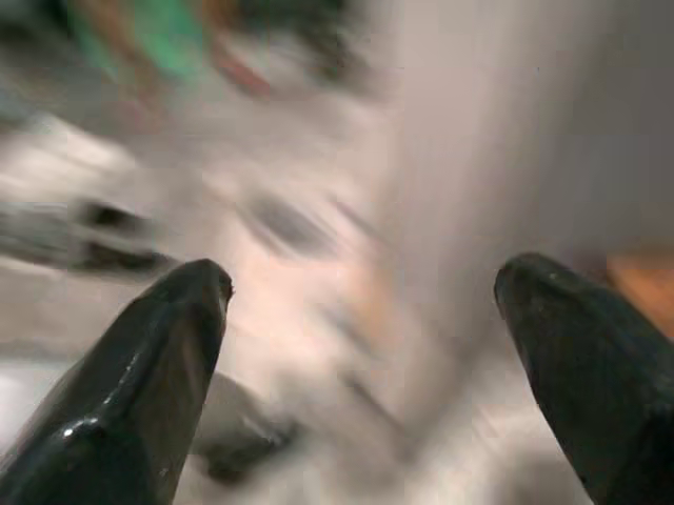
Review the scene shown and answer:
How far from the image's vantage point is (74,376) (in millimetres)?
60

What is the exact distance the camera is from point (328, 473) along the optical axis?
82.3 cm

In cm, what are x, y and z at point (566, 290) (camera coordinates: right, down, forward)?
(4.1, 0.8, 7.6)

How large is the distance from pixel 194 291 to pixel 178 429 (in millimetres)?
24

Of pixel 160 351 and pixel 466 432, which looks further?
pixel 466 432

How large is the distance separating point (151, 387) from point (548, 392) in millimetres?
71

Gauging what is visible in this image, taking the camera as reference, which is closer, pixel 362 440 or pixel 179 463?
pixel 179 463

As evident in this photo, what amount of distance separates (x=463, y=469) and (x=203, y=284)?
894mm

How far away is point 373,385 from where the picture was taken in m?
0.901

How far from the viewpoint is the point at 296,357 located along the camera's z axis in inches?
37.05

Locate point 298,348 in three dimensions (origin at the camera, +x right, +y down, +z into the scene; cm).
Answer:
(-8.9, 22.6, 95.2)

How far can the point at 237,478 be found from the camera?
0.817 meters

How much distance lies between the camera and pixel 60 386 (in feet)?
0.195

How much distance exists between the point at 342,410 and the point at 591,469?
0.862m

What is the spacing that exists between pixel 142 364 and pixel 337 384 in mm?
886

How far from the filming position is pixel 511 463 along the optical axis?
821 millimetres

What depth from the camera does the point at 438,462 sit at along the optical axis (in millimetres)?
831

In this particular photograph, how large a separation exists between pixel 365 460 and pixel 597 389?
862mm

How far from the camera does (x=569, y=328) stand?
75 millimetres

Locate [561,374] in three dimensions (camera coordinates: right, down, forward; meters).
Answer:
(0.041, 0.023, 0.077)
